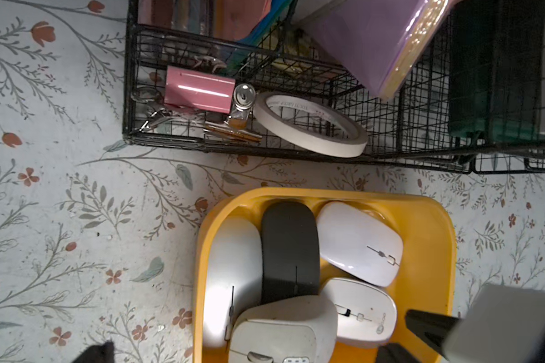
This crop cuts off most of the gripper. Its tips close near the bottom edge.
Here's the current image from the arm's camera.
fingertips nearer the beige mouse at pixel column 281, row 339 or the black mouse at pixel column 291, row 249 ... beige mouse
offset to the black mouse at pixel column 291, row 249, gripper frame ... 4.6 cm to the right, then 7.7 cm down, then 15.1 cm forward
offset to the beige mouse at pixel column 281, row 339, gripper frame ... 3.2 cm to the right, then 11.2 cm down, then 9.5 cm forward
